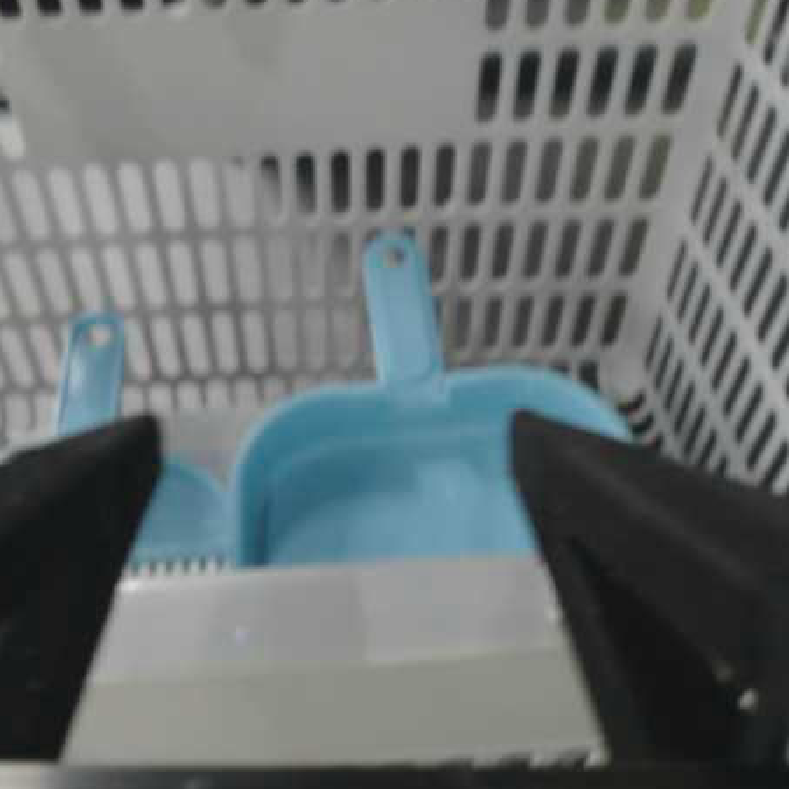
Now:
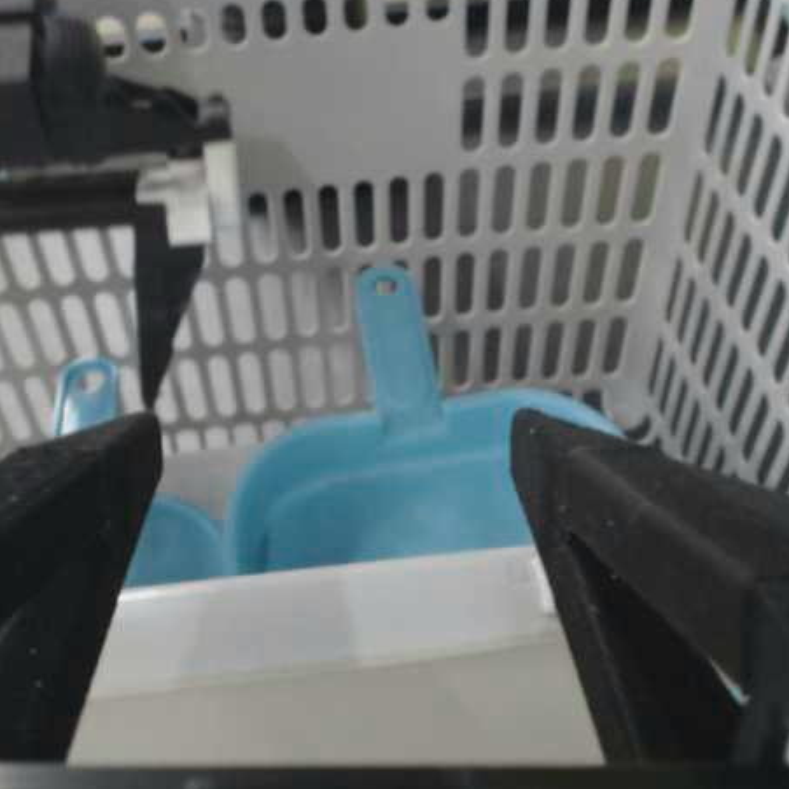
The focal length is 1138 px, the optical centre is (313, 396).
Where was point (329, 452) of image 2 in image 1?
[331, 419]
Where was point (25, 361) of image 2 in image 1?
[32, 309]
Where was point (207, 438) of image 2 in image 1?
[208, 392]
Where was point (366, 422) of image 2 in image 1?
[369, 392]
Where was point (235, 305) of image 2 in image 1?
[242, 263]
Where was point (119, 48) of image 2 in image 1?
[139, 4]
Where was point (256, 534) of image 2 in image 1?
[257, 501]
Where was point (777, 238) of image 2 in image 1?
[783, 230]
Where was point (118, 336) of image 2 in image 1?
[124, 289]
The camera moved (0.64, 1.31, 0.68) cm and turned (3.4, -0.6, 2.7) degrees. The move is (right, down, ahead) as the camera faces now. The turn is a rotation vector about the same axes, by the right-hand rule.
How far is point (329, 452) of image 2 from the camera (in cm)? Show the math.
Same point in image 1: (331, 419)
Lens distortion: small
Corrected for the turn = (331, 419) rotated by (-3.4, 0.6, -2.7) degrees = (346, 486)
Parallax in y = 486 - 452 = 34 px
Pixels from centre = 486 - 396 = 90 px
Depth = (focal length * move down - pixels from centre * move ahead) / parallax = (1138 * 1.31 - 90 * 0.68) / 34 = (1490.78 - 61.2) / 34 = 1429.58 / 34 = 42.0 cm
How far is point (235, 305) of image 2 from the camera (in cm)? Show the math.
Same point in image 1: (242, 263)
Lens distortion: small
Corrected for the turn = (242, 263) rotated by (-3.4, 0.6, -2.7) degrees = (250, 334)
Parallax in y = 334 - 305 = 29 px
Pixels from centre = 334 - 396 = -62 px
Depth = (focal length * move down - pixels from centre * move ahead) / parallax = (1138 * 1.31 - (-62) * 0.68) / 29 = (1490.78 - (-42.16)) / 29 = 1532.94 / 29 = 52.9 cm
